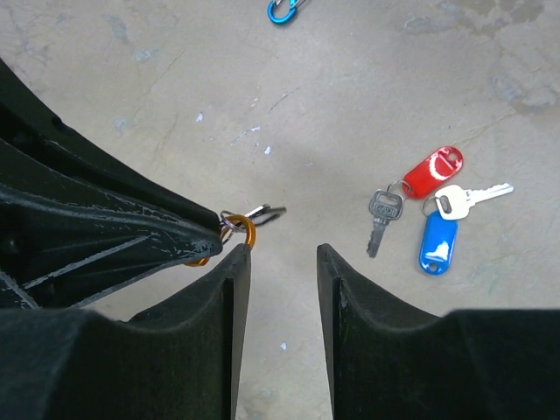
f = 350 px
Vertical direction of the blue clip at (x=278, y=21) from the red-tagged key at (x=444, y=162) in the frame: up
Carrying the white-headed key at (x=459, y=199) to the blue clip means a horizontal move to the left in the frame.
Since the blue clip won't move, the red-tagged key at (x=444, y=162) must go to the left in the image to meet it.
compared to the blue clip, the blue tag is more to the right in this shot.
